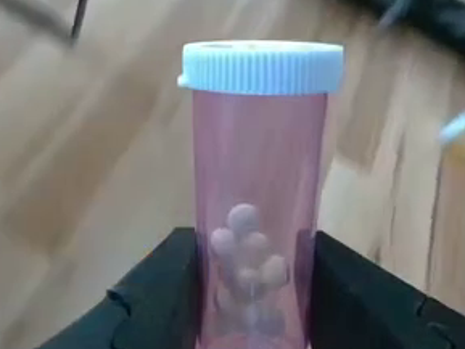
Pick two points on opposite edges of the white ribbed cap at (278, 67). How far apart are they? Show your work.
Physical size ≈ 2.7 cm
Endpoints: (184, 67), (341, 67)
Size in pixels = 341 - 184 = 157 px
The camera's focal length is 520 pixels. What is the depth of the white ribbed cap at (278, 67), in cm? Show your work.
Distance from the camera = focal length * physical size / size in pixels = 520 * 2.7 / 157 = 8.9 cm
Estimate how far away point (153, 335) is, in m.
0.063
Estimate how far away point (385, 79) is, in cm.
46.1
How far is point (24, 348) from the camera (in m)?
0.256
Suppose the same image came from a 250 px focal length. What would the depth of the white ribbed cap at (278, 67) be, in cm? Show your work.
Distance from the camera = focal length * physical size / size in pixels = 250 * 2.7 / 157 = 4.3 cm
